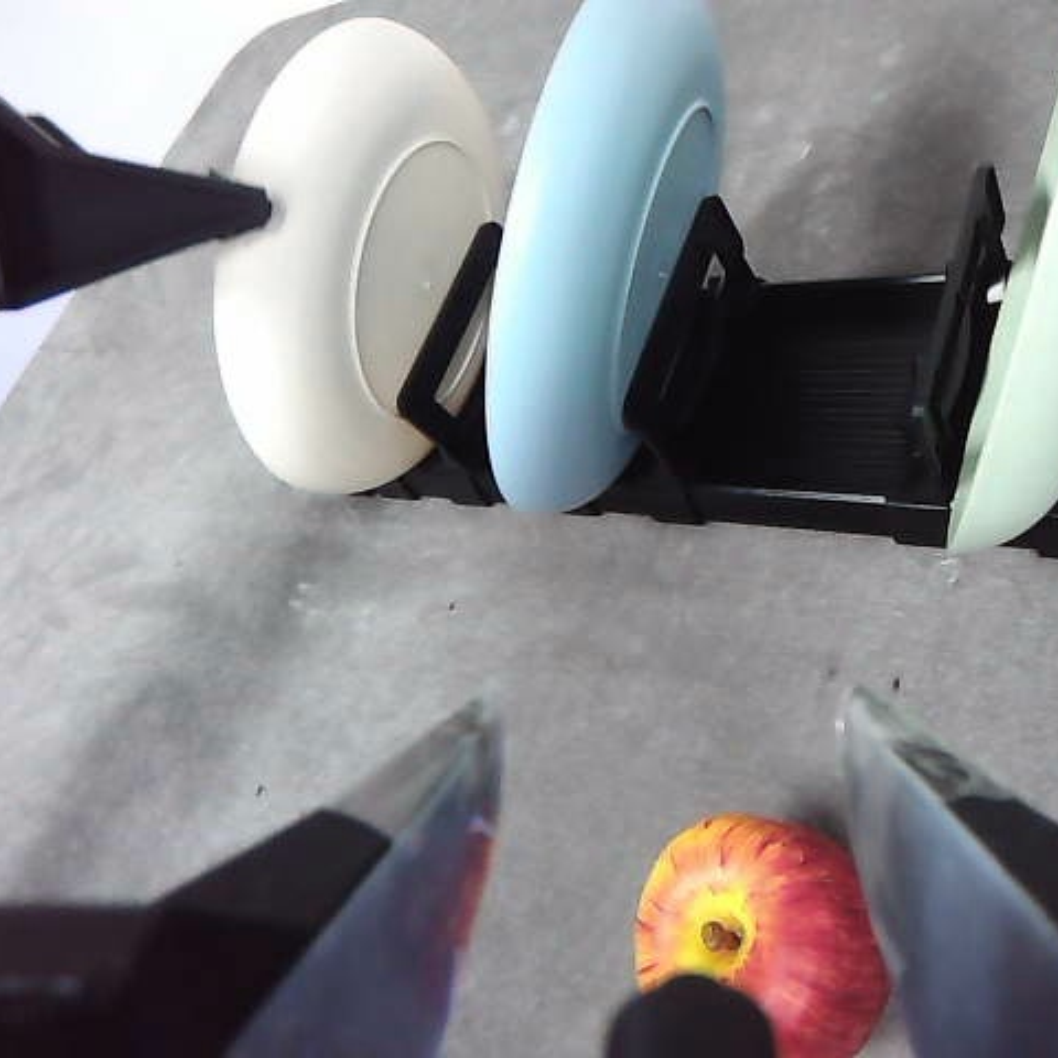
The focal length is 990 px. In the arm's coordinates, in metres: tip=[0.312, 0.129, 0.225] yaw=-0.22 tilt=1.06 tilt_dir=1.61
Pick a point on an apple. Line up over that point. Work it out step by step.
Apple: pixel (754, 902)
Where the gripper would land: (973, 1012)
Offset right in the image ≈ -0.043 m
Offset up in the image ≈ 0.019 m
Image right, in the arm's axes = (cos(yaw), sin(yaw)) = (cos(-0.22), sin(-0.22)) = (0.976, -0.218)
Image up, in the arm's axes = (-sin(yaw), cos(yaw)) = (0.218, 0.976)
Move = offset right * image right + offset up * image up = -0.043 * (0.976, -0.218) + 0.019 * (0.218, 0.976) = (-0.038, 0.028) m
Goal = tip + move = (0.312, 0.129) + (-0.038, 0.028) = (0.274, 0.157) m
Distance to move = sqrt((-0.038)^2 + 0.028^2) = 0.047 m
Lined up to begin with (within 0.02 m)? 0.047 >= 0.02, so no
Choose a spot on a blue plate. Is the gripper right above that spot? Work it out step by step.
Blue plate: pixel (622, 159)
Where the gripper would land: (973, 1012)
Offset right in the image ≈ -0.034 m
Offset up in the image ≈ 0.199 m
Image right, in the arm's axes = (cos(yaw), sin(yaw)) = (cos(-0.22), sin(-0.22)) = (0.976, -0.218)
Image up, in the arm's axes = (-sin(yaw), cos(yaw)) = (0.218, 0.976)
Move = offset right * image right + offset up * image up = -0.034 * (0.976, -0.218) + 0.199 * (0.218, 0.976) = (0.010, 0.202) m
Goal = tip + move = (0.312, 0.129) + (0.010, 0.202) = (0.322, 0.331) m
Distance to move = sqrt(0.010^2 + 0.202^2) = 0.202 m
Lined up (within 0.02 m)? 0.202 >= 0.02, so no
